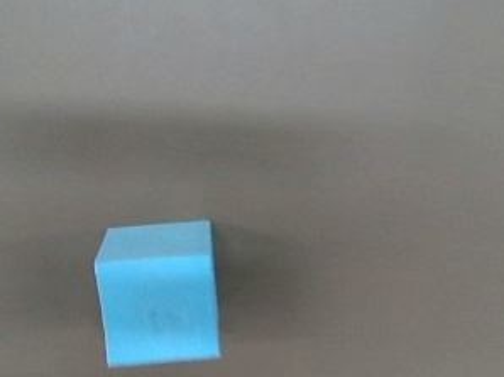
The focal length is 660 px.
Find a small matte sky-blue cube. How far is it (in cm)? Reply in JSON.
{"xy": [153, 267], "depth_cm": 34.0}
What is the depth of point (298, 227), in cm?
39.6
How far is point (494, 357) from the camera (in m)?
0.421
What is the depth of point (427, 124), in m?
0.380
